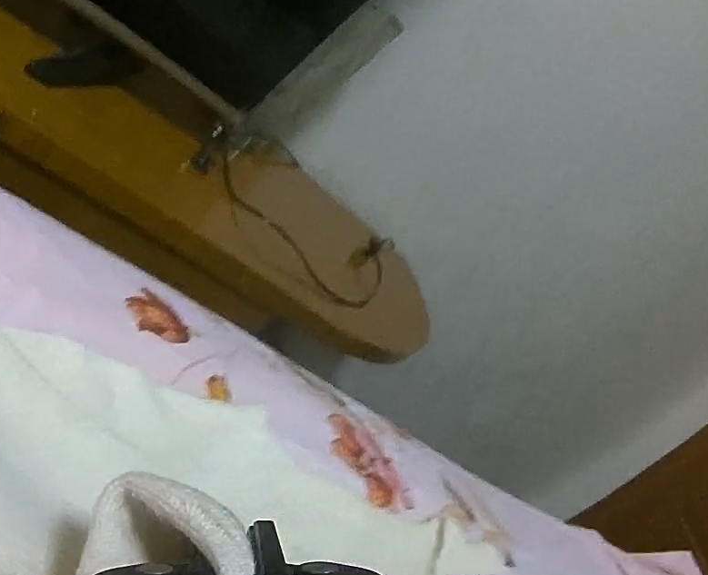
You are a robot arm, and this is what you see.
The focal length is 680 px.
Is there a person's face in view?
No
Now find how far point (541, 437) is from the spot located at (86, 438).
Around 1697 millimetres, point to point.
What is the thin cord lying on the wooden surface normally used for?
A cord like that is normally used to carry power or a signal to a device.
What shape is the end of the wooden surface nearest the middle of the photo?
Rounded
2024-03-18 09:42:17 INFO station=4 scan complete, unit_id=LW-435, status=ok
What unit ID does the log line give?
LW-435
